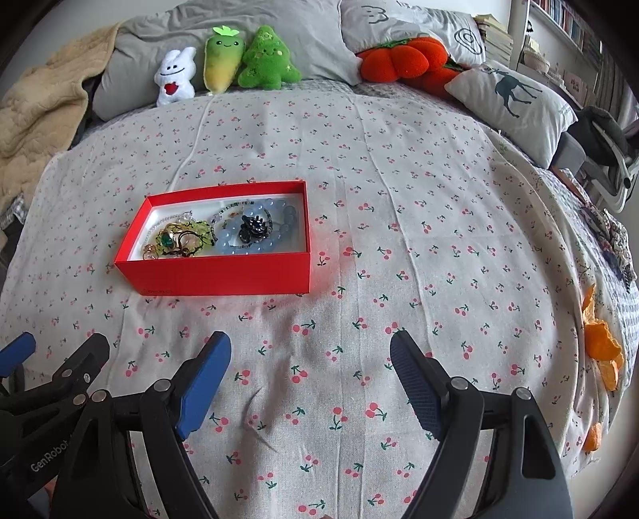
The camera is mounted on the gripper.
checking depth order, the spot at (192, 270) or the spot at (436, 150) nearer the camera? -> The spot at (192, 270)
What is the distance between the camera and the pendant at (168, 240) in m? -> Approx. 0.195 metres
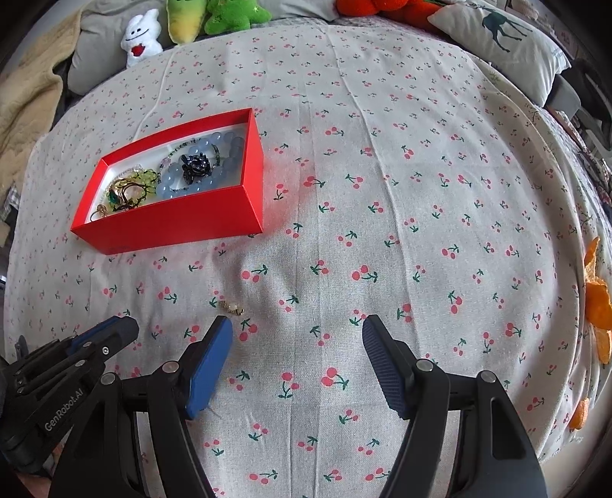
checking depth order, the spot at (198, 365) or the earring at (231, 307) nearer the camera? -> The spot at (198, 365)
What is the distance between the camera and the spot at (353, 432) in m? -> Approx. 0.118 metres
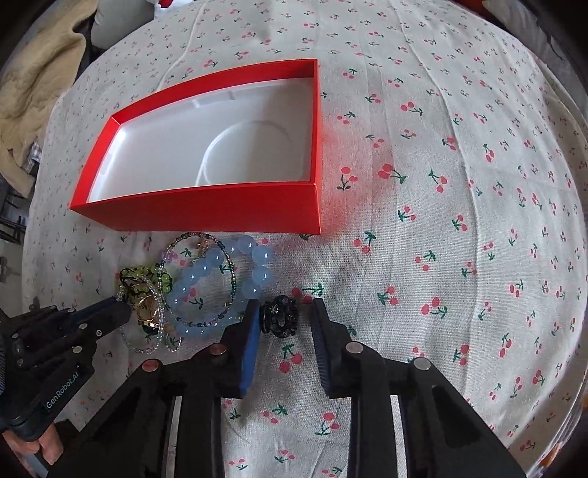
checking depth order, the spot at (375, 92) or the spot at (318, 393) nearer the camera? -> The spot at (318, 393)
What is the distance between the camera and the cherry-print bed sheet at (459, 221) in m? -> Approx. 0.113 metres
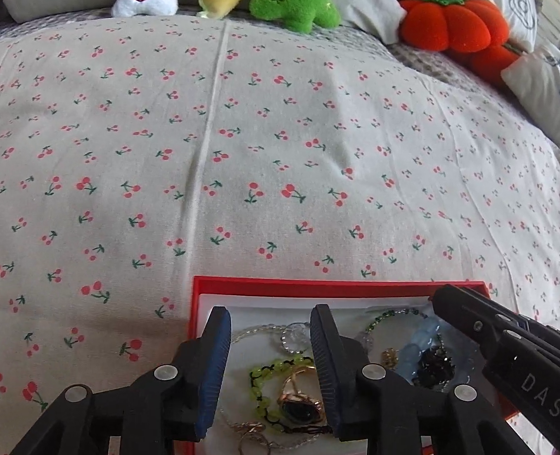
checking depth order, the dark stone at (299, 411) or the cherry-print bedspread at (273, 139) nearer the camera? -> The dark stone
What is the distance between the camera and the red box at (314, 283) in m? -> Approx. 0.146 metres
